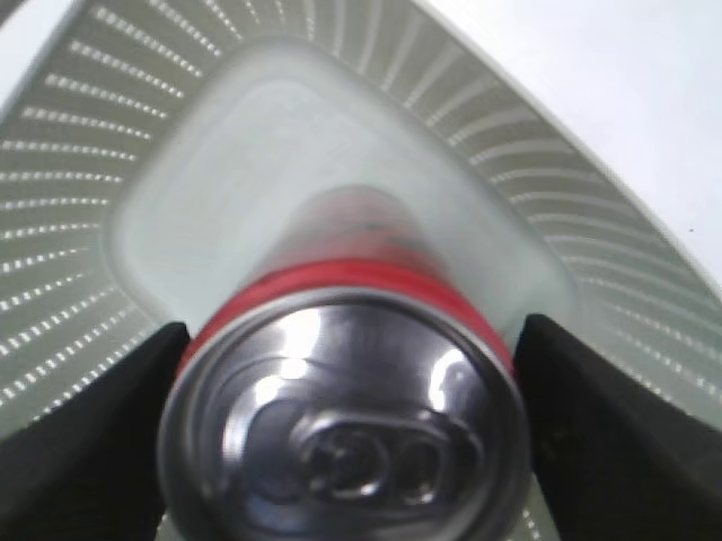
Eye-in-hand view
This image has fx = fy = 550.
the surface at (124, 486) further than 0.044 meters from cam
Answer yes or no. yes
